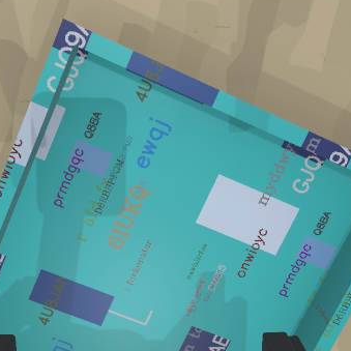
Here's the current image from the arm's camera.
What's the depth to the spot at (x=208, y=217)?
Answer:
23.2 centimeters
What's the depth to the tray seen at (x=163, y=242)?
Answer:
23.3 centimeters
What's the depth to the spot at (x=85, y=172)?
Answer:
22.2 centimeters
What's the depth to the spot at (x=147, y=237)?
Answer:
23.2 centimeters
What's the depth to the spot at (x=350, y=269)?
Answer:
22.8 centimeters
